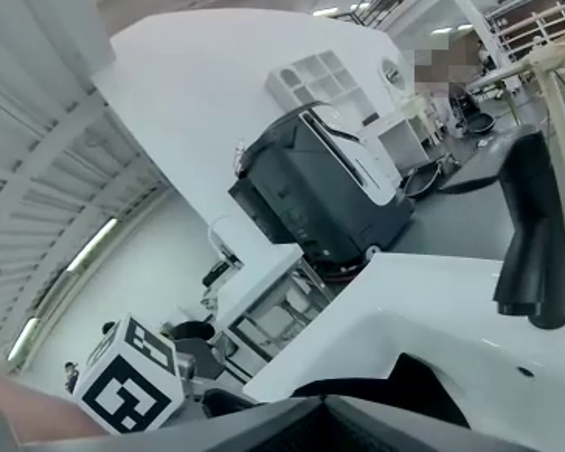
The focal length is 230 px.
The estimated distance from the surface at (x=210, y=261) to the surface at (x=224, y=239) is 3.40 m.
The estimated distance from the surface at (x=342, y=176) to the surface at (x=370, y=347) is 1.20 m.
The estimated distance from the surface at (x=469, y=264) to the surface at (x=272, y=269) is 0.82 m.
